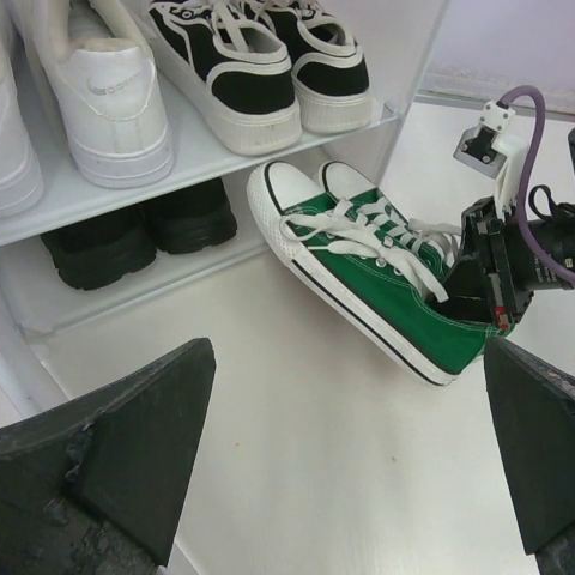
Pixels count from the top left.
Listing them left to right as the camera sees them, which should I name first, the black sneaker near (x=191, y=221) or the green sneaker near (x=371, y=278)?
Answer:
the black sneaker
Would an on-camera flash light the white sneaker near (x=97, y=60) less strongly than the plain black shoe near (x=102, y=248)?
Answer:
no
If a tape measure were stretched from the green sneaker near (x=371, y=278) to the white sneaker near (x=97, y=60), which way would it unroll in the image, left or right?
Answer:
left
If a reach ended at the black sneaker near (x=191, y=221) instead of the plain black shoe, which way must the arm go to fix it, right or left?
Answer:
left
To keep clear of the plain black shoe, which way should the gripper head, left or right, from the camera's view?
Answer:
right
